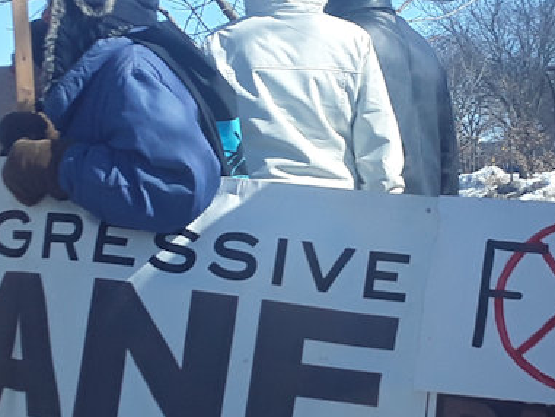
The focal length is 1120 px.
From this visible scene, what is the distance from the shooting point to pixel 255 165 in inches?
136

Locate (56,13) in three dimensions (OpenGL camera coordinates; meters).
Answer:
(-0.55, 0.48, -2.77)

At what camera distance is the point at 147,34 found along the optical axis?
108 inches

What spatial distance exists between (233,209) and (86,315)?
47 cm

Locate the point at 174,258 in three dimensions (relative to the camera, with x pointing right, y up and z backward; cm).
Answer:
(-26, -13, -285)

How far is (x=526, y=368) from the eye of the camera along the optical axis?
9.16ft

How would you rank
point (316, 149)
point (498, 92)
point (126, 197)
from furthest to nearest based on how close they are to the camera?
point (498, 92) → point (316, 149) → point (126, 197)

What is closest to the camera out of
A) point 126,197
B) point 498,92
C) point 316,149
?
point 126,197

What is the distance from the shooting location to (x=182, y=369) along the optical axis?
2830 mm

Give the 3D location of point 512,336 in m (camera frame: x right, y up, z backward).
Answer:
(0.57, -0.31, -2.81)

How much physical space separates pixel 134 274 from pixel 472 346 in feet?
2.82

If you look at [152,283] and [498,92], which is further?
[498,92]

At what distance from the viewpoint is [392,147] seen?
11.6ft

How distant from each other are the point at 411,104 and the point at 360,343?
1367mm

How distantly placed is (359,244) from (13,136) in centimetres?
92

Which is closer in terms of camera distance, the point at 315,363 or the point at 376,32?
the point at 315,363

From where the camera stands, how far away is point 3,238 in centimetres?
293

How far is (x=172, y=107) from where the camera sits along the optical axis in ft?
8.58

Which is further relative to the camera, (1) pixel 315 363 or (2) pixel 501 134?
(2) pixel 501 134

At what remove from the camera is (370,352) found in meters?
2.84

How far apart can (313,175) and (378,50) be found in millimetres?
662

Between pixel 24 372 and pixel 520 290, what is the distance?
1278 millimetres

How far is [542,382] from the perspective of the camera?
2.78 metres
